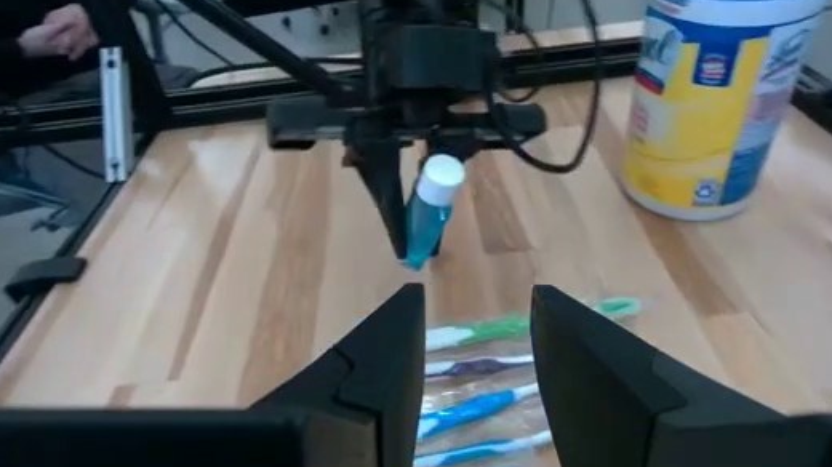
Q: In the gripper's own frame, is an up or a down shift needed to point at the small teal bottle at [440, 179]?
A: Down.
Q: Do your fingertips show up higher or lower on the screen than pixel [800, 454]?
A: Higher.
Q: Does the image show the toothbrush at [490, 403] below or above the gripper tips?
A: Below.
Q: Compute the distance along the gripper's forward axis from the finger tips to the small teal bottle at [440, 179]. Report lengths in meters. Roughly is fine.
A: About 0.18 meters.
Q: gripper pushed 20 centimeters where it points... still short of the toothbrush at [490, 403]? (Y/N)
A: N.
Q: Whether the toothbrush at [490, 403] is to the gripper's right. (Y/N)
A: Y.
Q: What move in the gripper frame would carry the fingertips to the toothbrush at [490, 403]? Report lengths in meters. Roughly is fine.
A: 0.03 meters right; 0.16 meters down; 0.15 meters forward.
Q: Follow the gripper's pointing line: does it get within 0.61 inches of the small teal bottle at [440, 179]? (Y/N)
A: N.
